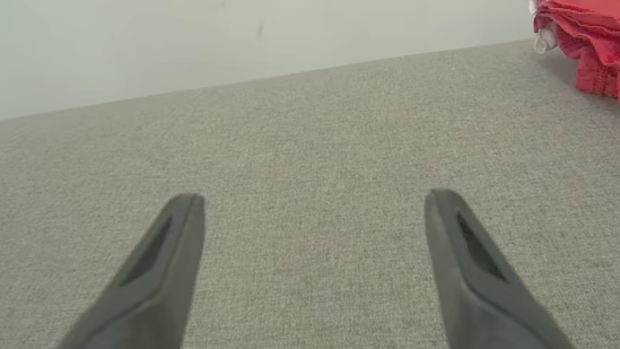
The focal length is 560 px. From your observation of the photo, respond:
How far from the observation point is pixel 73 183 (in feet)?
1.156

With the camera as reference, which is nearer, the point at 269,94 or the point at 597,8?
the point at 597,8

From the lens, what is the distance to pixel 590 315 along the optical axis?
197mm

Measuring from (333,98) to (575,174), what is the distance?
0.184m

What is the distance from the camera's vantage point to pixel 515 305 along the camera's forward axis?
0.258ft

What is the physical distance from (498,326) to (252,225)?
20.9 centimetres

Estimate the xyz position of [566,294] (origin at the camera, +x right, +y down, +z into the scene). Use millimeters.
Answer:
(100, 47, 208)

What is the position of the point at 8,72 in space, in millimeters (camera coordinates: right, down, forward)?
(-366, -124, 687)

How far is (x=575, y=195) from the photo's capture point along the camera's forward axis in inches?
9.93

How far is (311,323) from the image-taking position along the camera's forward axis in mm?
220

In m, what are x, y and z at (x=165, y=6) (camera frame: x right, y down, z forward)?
(-0.160, -0.189, 0.631)

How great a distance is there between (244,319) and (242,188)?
0.317 ft

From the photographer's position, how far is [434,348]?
20.1 cm

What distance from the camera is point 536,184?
264 millimetres

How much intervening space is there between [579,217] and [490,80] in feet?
0.530

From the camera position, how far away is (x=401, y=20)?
613mm

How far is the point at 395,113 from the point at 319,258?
142 mm

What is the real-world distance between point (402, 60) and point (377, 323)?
300mm

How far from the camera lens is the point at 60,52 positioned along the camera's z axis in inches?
26.30

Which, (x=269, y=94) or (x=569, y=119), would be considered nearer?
(x=569, y=119)
